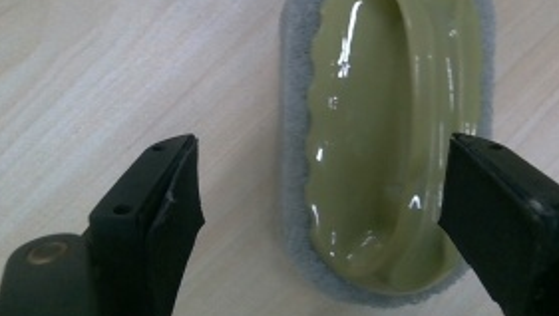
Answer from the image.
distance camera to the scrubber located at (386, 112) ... 5.7 inches
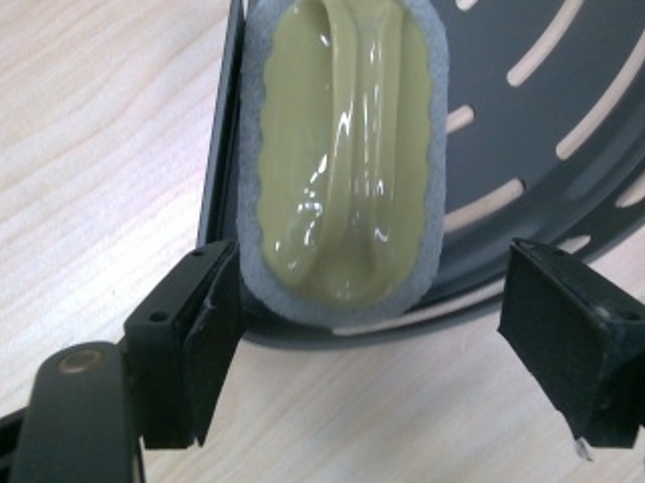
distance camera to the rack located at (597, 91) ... 7.9 inches
